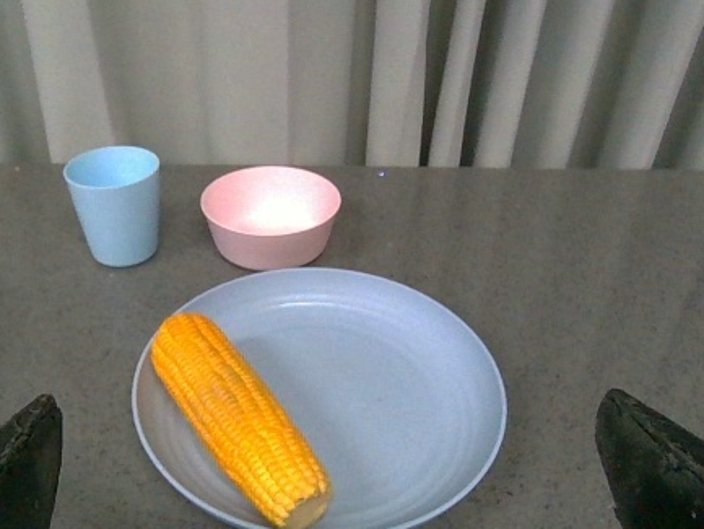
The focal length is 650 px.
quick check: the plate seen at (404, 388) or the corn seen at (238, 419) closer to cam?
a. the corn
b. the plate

a

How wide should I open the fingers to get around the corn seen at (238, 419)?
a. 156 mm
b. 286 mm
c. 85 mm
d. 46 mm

d

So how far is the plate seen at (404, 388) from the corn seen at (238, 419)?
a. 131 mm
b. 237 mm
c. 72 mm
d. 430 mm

a

